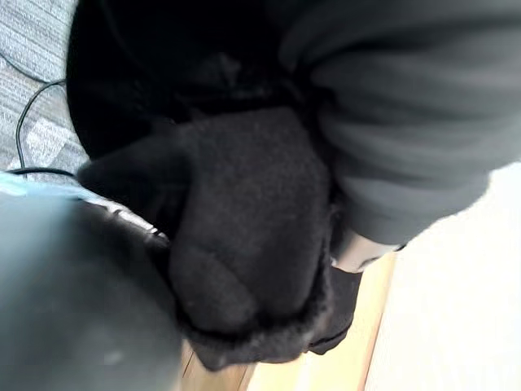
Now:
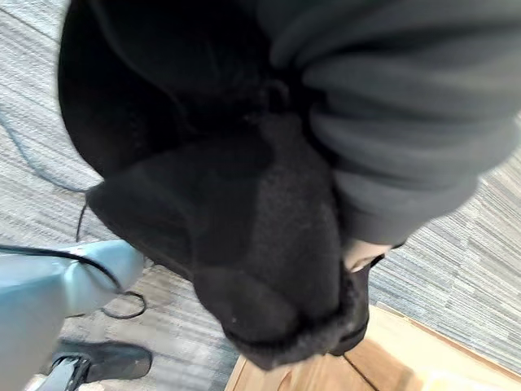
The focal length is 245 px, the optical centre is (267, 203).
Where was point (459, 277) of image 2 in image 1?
hidden
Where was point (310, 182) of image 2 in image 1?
moved
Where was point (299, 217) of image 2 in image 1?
moved
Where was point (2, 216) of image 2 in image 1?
out of view
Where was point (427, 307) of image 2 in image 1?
hidden
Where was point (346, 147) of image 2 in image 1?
on the gripper
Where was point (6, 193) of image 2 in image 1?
out of view
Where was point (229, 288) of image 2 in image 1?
on the gripper
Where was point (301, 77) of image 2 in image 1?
on the gripper
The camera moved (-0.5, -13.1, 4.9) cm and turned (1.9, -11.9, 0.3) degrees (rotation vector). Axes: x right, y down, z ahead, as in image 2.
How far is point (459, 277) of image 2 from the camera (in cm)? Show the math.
Match in image 1: hidden, so can't triangulate
Depth by eye: about 90.5 cm
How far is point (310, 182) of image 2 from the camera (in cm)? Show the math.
Match in image 1: it moved, so can't triangulate
Depth by eye: about 6.9 cm
